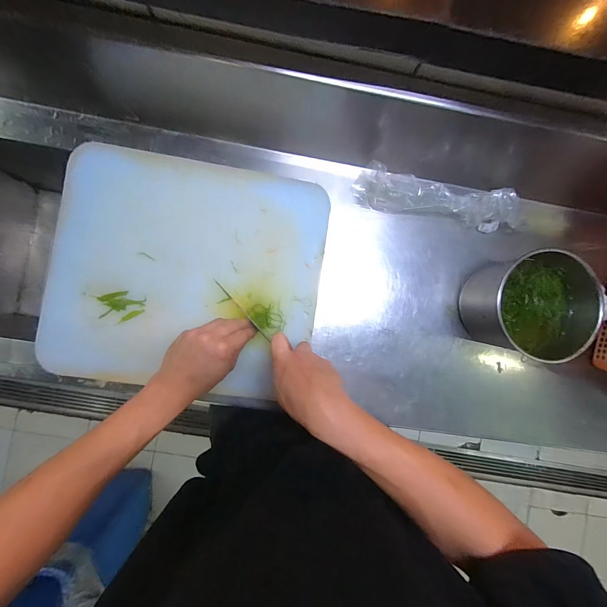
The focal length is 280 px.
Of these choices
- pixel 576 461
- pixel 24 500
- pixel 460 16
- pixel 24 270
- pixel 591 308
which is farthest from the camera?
pixel 576 461

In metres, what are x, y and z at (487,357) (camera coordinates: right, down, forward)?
(0.321, 0.094, 0.496)

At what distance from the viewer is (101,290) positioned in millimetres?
415

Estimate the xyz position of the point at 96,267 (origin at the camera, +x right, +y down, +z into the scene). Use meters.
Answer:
(-0.301, -0.052, 0.413)

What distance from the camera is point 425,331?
0.489 meters

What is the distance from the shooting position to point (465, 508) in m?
0.275

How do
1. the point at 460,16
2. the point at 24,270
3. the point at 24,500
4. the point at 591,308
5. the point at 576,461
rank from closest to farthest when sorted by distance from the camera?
the point at 24,500 < the point at 591,308 < the point at 24,270 < the point at 460,16 < the point at 576,461

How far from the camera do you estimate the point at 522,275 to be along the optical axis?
429mm

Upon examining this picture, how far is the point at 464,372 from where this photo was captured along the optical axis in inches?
19.69

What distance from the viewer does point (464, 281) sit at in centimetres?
49.1

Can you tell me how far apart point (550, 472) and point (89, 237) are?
191.7 centimetres

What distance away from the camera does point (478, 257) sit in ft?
1.626

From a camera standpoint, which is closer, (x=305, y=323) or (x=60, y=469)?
(x=60, y=469)

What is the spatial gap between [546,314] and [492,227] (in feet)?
0.527

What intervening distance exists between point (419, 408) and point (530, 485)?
1351 millimetres

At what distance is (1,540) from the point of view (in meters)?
0.224

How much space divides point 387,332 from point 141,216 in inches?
16.77

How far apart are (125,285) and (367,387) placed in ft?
1.344

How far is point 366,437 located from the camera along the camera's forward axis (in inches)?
11.73

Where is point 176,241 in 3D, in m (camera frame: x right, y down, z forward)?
(-0.190, -0.092, 0.425)

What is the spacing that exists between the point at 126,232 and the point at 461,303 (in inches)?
21.44

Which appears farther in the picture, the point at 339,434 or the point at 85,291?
the point at 85,291

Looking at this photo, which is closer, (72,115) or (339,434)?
(339,434)
